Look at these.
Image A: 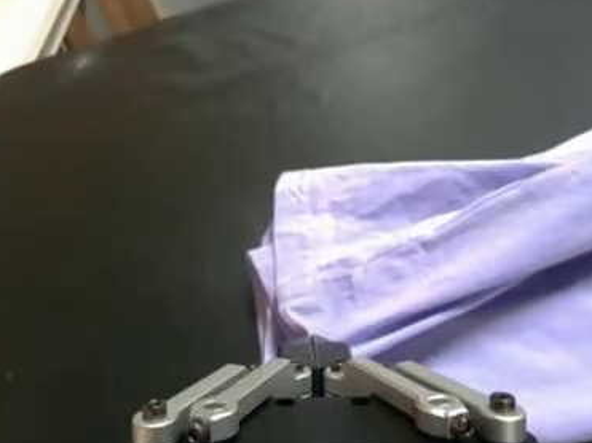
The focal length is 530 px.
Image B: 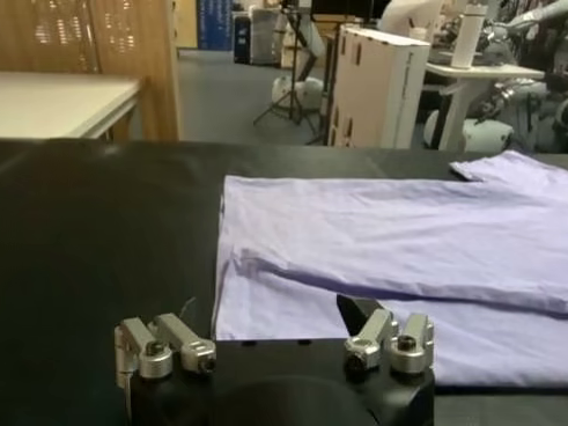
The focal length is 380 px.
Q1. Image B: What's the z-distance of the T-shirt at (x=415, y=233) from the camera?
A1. roughly 40.1 cm

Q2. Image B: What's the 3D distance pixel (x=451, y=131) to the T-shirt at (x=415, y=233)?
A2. roughly 129.5 cm

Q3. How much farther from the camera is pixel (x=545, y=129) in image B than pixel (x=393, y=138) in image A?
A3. 289.3 cm

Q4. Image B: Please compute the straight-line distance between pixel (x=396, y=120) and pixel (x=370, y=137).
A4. roughly 15.3 cm

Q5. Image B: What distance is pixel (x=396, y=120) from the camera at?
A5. roughly 130.6 cm

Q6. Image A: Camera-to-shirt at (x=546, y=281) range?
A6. roughly 24.7 cm

